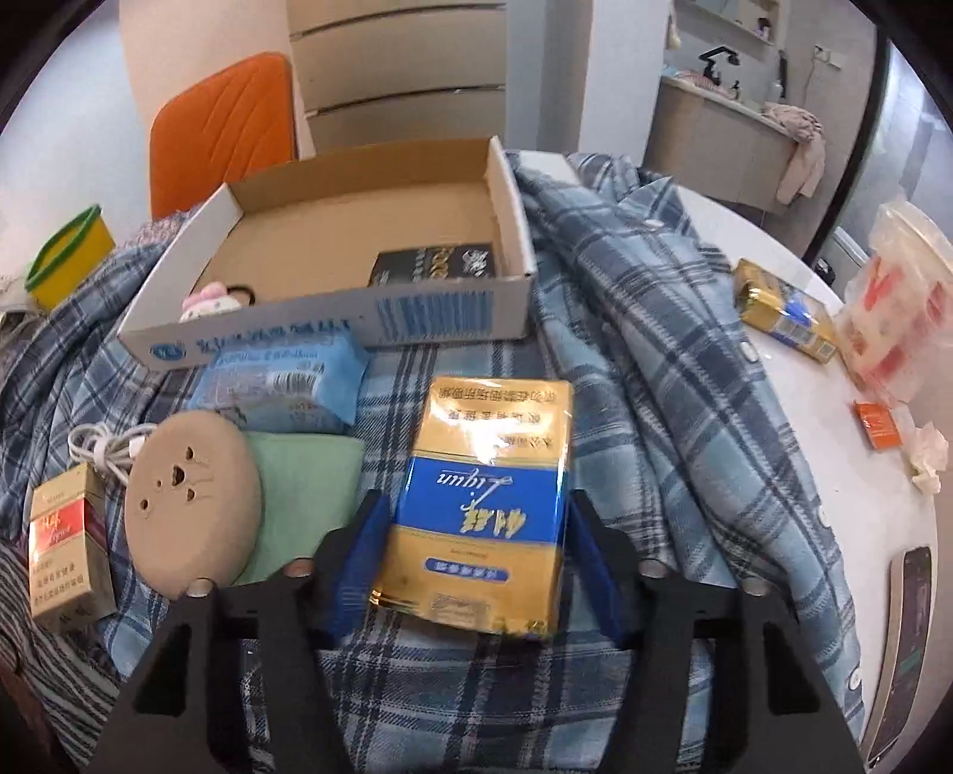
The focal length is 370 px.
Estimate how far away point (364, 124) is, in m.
0.71
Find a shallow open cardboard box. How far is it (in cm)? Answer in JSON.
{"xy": [334, 322], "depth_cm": 15.3}
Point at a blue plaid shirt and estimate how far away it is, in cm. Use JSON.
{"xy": [656, 334], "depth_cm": 13.7}
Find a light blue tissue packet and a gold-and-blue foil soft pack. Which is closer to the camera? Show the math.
Light blue tissue packet: pixel (286, 381), depth ≈ 13.1 cm
Gold-and-blue foil soft pack: pixel (489, 506), depth ≈ 10.5 cm
Comparison: 10.5 < 13.1
Closer: gold-and-blue foil soft pack
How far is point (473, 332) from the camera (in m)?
0.17
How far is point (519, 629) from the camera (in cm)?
8.0
